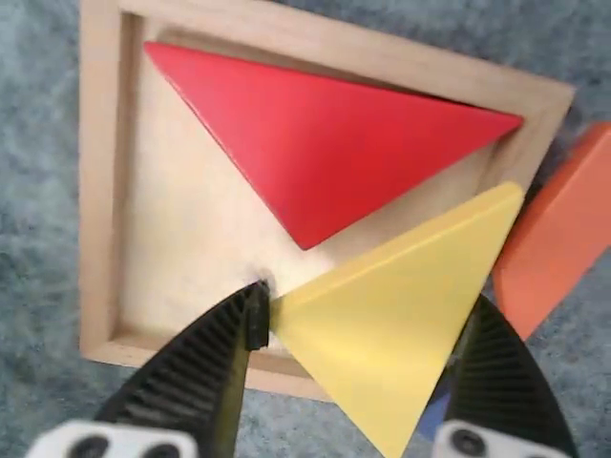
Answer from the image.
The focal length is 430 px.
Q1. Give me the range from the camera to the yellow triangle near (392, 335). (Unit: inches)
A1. 4.6 inches

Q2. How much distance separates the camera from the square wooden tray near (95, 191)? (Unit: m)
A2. 0.129 metres

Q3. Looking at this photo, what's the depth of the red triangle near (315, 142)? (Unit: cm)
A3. 11.4 centimetres

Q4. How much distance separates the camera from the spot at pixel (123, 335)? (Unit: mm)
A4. 157 millimetres

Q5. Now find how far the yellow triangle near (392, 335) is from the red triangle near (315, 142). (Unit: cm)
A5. 5.6 centimetres

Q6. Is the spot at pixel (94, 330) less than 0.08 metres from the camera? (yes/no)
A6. no

